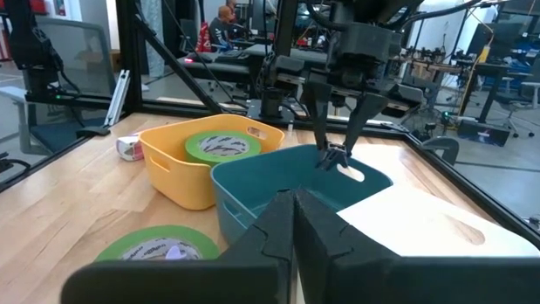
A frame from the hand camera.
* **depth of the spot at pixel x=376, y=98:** 33.5 centimeters
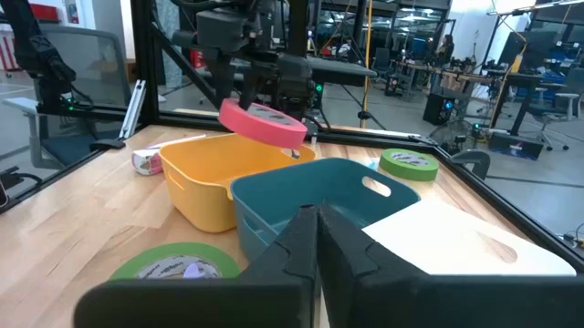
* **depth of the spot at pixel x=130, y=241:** 34.3 centimeters
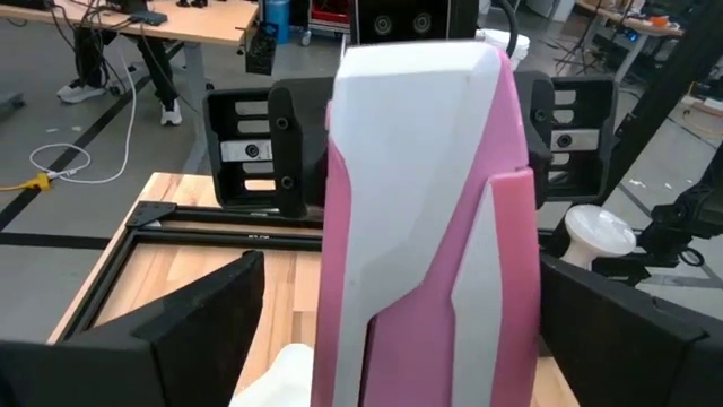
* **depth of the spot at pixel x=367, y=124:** 7.9 centimeters
